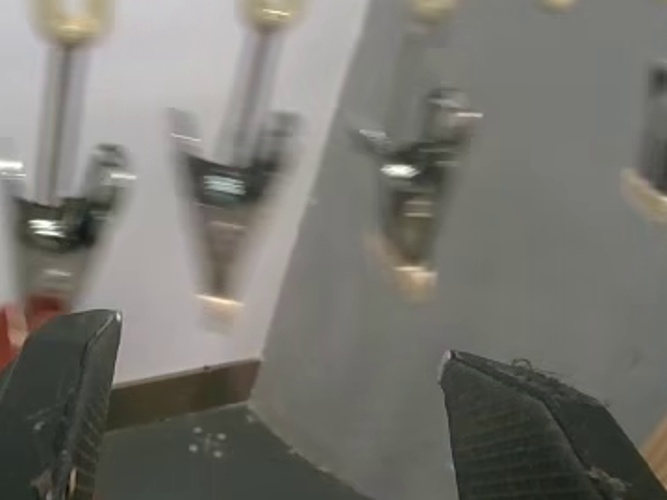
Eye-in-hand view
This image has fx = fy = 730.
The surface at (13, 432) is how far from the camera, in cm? Somewhere near 6.3 cm.
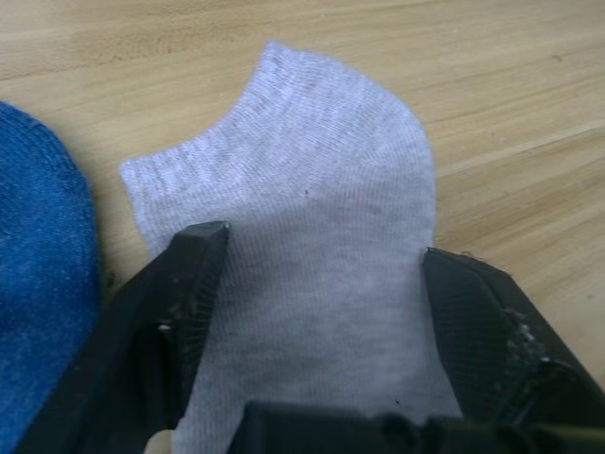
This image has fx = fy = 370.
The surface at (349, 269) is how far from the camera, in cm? Somewhere near 10.3 cm.
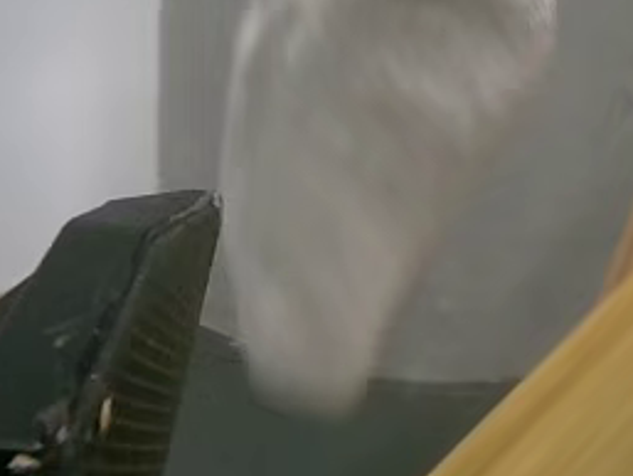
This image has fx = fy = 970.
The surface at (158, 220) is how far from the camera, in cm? Somewhere near 8.7 cm.
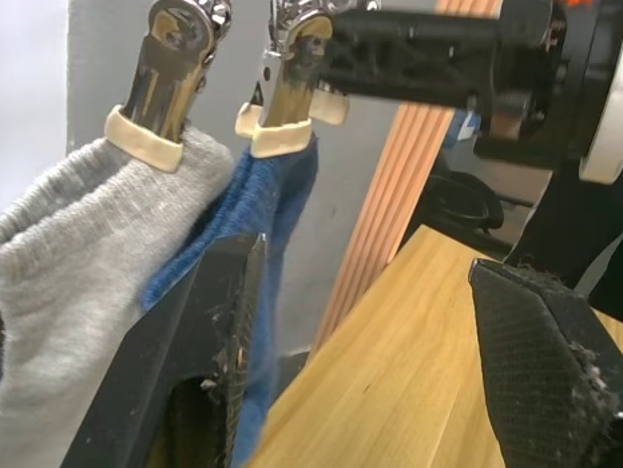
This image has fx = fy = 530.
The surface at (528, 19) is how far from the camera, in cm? Somewhere near 13.0 cm.
